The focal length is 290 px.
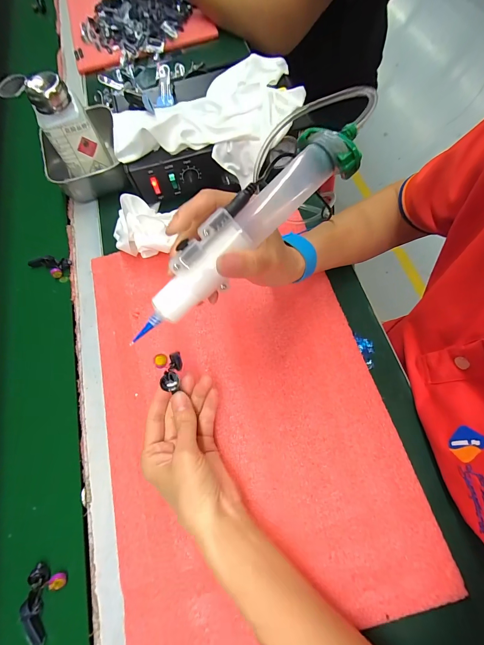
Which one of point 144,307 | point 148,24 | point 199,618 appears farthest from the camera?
point 148,24

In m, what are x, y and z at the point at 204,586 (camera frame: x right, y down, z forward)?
(-0.030, 0.218, 0.227)

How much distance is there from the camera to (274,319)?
1.044 ft

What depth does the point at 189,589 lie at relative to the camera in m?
0.227

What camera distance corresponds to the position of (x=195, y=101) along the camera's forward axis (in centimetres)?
38.6

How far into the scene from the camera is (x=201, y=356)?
1.008ft

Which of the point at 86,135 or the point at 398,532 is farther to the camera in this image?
the point at 86,135

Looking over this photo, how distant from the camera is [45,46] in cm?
69.3

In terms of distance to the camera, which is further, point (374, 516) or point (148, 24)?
point (148, 24)

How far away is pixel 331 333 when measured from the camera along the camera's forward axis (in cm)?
30.5

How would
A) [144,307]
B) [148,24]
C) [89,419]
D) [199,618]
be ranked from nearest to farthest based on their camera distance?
[199,618], [89,419], [144,307], [148,24]

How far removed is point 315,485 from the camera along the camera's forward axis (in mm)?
251

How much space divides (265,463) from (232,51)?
0.681 meters

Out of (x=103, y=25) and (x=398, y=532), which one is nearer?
(x=398, y=532)

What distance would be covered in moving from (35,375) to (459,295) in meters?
0.453

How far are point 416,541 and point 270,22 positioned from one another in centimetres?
76.7

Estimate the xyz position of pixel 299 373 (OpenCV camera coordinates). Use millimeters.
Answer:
(59, 53, 292)

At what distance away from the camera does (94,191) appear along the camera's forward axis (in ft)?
1.353

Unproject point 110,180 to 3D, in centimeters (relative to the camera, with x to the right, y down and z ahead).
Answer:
(-17.8, -19.2, 40.6)

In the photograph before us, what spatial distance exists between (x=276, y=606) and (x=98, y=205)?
1.573ft

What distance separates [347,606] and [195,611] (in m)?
0.122

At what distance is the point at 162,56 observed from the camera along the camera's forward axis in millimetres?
529

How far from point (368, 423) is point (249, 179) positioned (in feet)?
1.045
